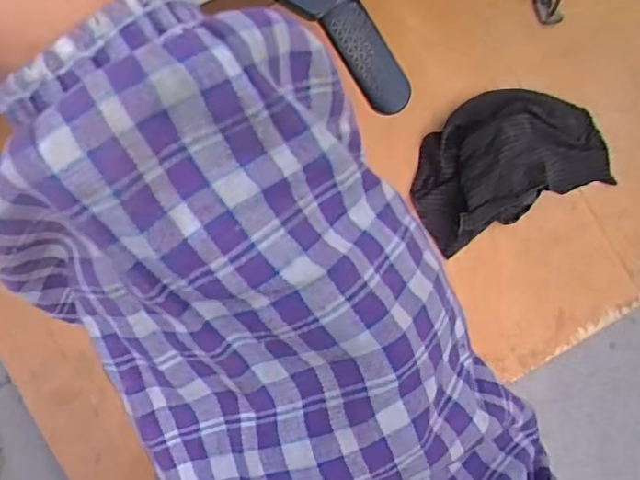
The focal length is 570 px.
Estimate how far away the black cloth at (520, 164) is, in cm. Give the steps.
Edge pixels: (412, 203), (594, 122)
Physical size ≈ 22.3 cm
Size in the image = sqrt((594 - 412)^2 + (203 - 122)^2) = 199 px
Distance = focal length * physical size / size in the image = 570 * 22.3 / 199 = 63.9 cm
